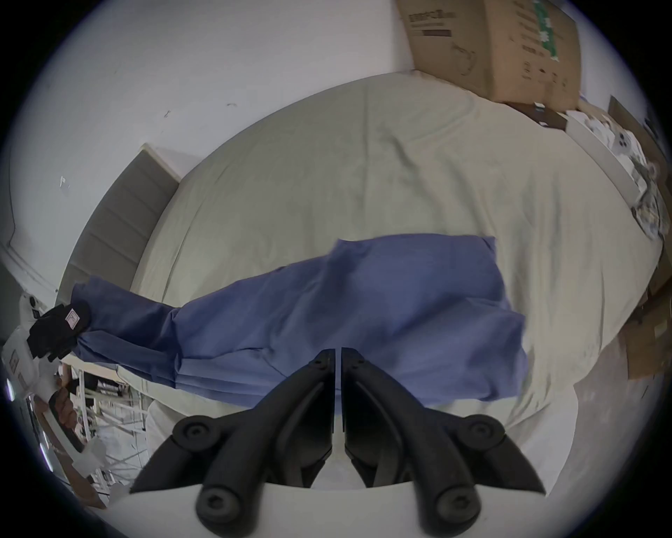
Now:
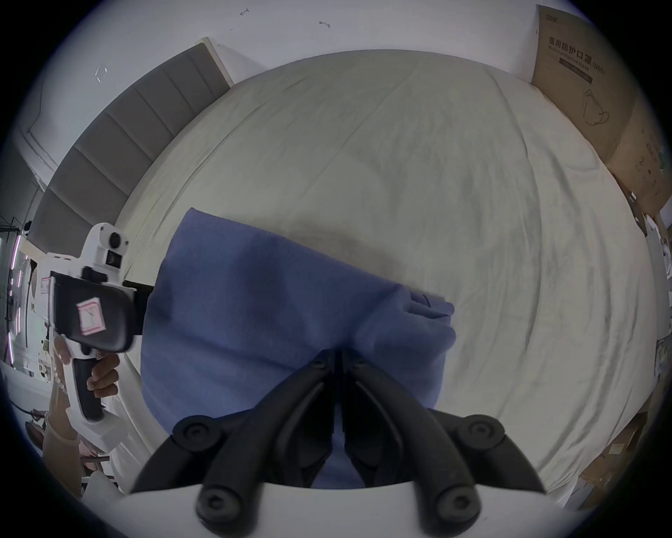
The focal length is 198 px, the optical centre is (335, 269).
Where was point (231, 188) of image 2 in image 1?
[197, 268]
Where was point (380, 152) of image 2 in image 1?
[264, 216]
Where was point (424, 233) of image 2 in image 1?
[283, 255]
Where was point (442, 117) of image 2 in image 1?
[303, 167]
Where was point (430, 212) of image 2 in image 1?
[286, 241]
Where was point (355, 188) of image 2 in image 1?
[252, 245]
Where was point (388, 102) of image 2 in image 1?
[272, 172]
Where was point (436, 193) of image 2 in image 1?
[290, 228]
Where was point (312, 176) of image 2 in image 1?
[233, 246]
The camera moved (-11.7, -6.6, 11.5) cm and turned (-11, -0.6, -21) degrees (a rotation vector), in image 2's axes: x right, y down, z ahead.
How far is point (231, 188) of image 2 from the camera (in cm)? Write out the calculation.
Match in image 1: (197, 268)
Lens distortion: too large to triangulate
Depth by eye ≈ 21.4 cm
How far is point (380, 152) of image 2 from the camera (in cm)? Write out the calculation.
Match in image 1: (264, 216)
Lens distortion: too large to triangulate
Depth by eye ≈ 18.2 cm
